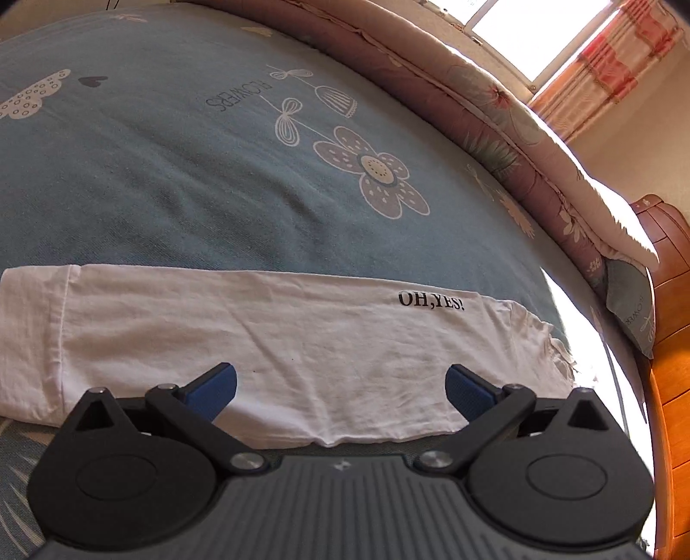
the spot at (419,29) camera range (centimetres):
60
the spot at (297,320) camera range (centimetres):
21
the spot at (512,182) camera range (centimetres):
76
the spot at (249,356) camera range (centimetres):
18
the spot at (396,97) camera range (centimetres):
69
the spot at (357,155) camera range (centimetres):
39
